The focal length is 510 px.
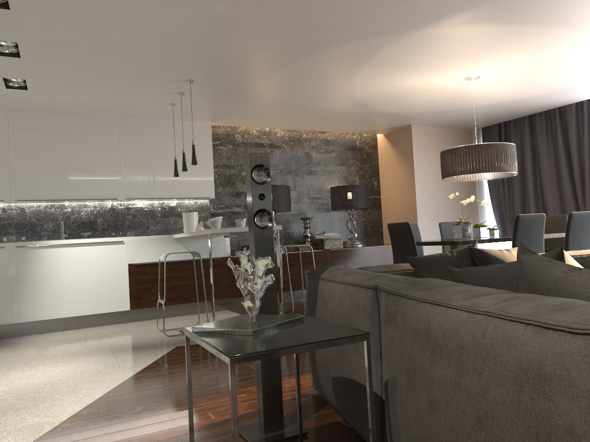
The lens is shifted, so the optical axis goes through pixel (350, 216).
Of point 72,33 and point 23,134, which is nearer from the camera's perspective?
point 72,33

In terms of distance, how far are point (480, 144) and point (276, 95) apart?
2334mm

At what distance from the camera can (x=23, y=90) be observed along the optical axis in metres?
5.05

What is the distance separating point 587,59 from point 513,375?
4.89 meters

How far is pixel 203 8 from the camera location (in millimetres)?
3521

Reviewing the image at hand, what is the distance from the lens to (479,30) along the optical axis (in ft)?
13.7

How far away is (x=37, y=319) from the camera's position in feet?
17.8

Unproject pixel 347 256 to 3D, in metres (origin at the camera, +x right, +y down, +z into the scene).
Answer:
(-0.04, 0.59, 7.33)

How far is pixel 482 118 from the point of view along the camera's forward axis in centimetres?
758

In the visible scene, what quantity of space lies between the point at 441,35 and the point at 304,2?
1.32 metres

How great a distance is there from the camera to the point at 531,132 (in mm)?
7831

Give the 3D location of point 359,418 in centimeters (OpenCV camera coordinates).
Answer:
(4, 82, 205)

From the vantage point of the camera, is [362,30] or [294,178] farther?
[294,178]

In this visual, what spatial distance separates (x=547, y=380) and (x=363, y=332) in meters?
0.68

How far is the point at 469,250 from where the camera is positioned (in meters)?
2.87

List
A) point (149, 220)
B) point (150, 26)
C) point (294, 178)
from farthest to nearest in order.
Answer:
point (294, 178) → point (149, 220) → point (150, 26)

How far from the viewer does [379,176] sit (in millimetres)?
8530

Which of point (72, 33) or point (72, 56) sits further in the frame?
point (72, 56)

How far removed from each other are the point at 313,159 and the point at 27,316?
4.29 meters

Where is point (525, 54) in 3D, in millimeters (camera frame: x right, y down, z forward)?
(1683, -1548, 4869)

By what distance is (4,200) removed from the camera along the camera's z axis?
563cm

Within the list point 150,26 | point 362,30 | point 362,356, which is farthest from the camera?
point 362,30

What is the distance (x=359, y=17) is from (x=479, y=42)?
49.5 inches
